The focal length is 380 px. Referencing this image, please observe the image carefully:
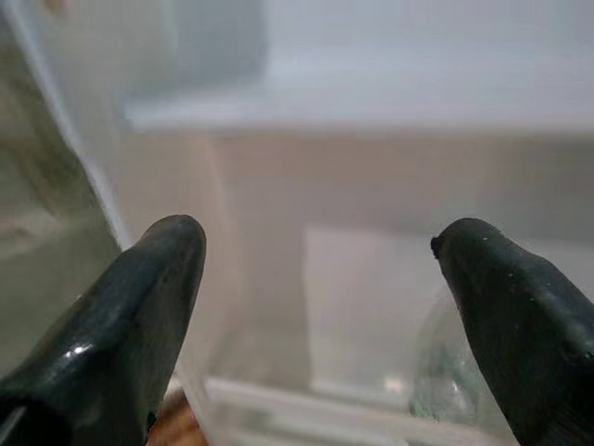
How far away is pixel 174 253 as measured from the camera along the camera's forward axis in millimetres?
77

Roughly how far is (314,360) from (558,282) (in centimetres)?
33.1

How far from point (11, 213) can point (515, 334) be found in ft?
1.45

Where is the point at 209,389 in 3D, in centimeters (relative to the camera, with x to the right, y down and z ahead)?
(-7.0, 13.8, 30.4)

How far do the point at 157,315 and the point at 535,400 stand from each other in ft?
0.22

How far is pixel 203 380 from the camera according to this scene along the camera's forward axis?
0.30 metres

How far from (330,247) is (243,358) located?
145 mm

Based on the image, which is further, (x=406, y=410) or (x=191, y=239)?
(x=406, y=410)

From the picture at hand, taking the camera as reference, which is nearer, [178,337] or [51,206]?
[178,337]

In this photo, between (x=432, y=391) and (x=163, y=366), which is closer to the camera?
(x=163, y=366)

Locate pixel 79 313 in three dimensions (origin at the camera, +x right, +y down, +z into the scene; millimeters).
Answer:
(-34, 14, 58)

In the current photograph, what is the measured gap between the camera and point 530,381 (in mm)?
65

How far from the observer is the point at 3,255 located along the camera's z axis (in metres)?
0.38

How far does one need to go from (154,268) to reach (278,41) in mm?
171

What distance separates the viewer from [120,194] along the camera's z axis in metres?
0.21

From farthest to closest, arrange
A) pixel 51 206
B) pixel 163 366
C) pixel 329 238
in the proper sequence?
pixel 51 206
pixel 329 238
pixel 163 366

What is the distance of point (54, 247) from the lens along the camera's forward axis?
0.41 m

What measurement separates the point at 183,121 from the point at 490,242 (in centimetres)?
14.7

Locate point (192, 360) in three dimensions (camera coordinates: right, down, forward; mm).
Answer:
(-81, 110, 292)

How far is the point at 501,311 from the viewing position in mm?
73

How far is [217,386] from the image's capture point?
0.990 feet

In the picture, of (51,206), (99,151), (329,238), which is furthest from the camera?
(51,206)

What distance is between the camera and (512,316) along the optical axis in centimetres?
6.9
